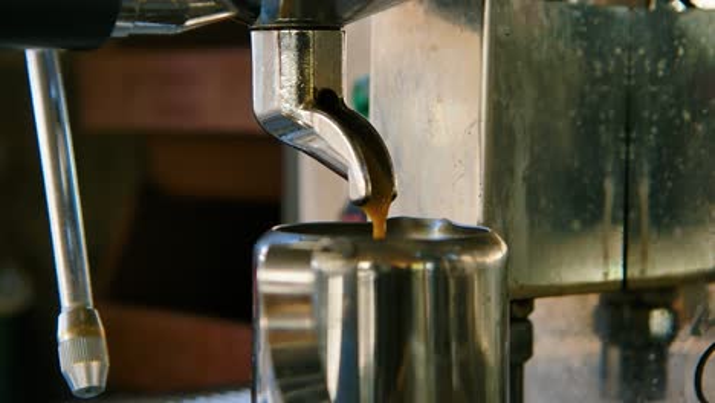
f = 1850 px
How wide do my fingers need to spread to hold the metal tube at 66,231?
9 mm
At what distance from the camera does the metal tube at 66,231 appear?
558 mm
